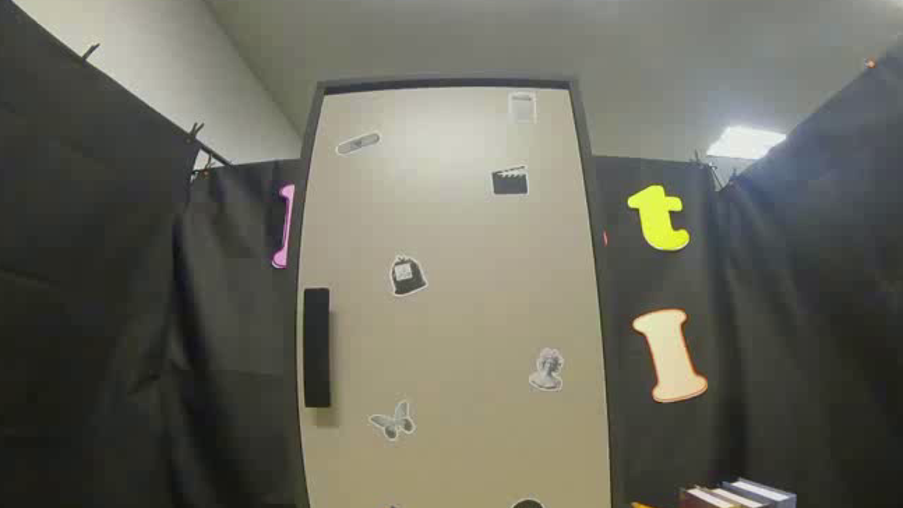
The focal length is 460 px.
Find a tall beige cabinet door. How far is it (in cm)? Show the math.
Pixel: (458, 345)
Endpoints: (298, 358), (605, 342)
Apparent size = sqrt((605 - 298)^2 + (358 - 342)^2) = 307 px
Actual size: about 34.4 cm
Depth = focal length * actual size / apparent size = 460 * 34.4 / 307 = 51.5 cm
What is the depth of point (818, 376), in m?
1.103
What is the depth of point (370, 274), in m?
0.497
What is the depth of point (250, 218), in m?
1.305
